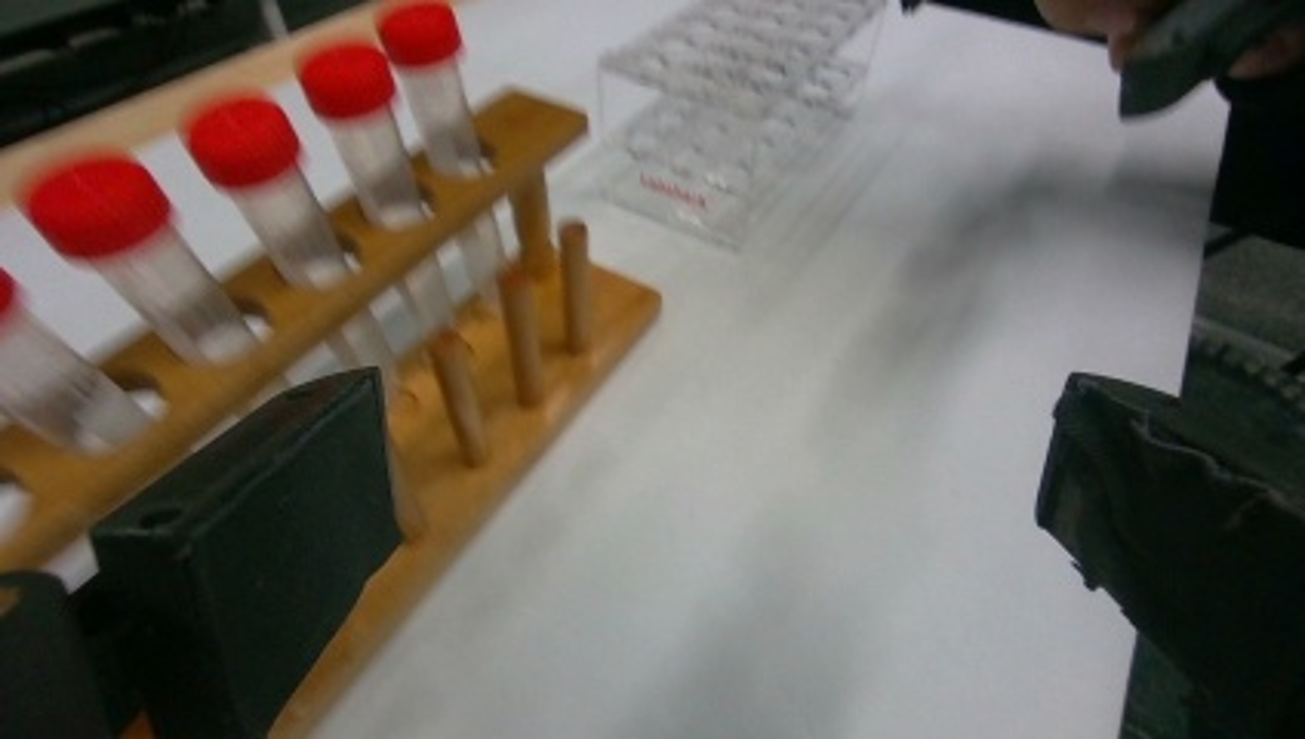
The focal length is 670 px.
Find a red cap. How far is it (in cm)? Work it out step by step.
Location: (241, 143)
Edge pixels: (196, 164), (287, 119)
Size in pixels = sqrt((287 - 196)**2 + (164 - 119)**2) = 102 px
Real size ~ 2.0 cm
Distance = focal length * real size / size in pixels = 670 * 2.0 / 102 = 13.1 cm
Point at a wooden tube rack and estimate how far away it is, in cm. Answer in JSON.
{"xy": [78, 484], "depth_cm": 13.4}
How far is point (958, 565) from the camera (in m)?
0.22
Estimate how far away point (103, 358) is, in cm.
15.4
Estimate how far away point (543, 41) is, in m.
0.46
